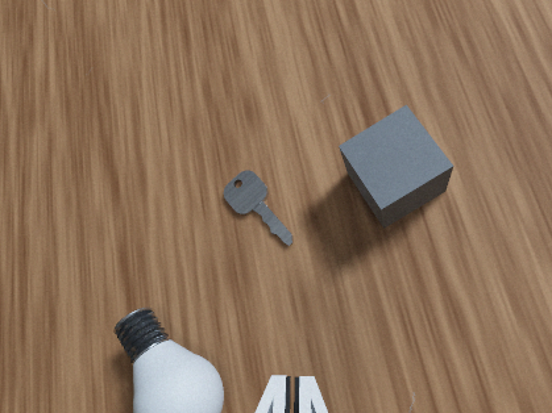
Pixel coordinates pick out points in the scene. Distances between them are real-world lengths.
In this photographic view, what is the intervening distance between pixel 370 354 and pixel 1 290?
7.08 inches

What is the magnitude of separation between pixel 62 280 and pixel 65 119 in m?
0.09

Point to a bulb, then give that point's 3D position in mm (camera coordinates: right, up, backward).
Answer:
(169, 383), at (-37, -62, -157)

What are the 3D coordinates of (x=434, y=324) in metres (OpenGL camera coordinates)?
(0.061, -0.045, -0.167)

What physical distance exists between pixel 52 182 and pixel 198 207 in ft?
0.28

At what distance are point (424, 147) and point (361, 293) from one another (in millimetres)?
63

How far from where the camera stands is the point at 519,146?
0.18m

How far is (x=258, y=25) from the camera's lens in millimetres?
228

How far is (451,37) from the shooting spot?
19.8cm

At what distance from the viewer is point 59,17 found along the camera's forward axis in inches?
10.54

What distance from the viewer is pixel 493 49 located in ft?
0.62

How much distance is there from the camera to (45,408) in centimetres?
20.1

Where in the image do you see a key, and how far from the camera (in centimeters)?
[254,201], 19.8 centimeters

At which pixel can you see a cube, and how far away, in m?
(397, 166), 0.157 m

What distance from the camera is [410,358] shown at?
0.17 metres

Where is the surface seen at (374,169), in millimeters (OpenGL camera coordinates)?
(36, 14, -159)

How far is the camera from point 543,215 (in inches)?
6.57
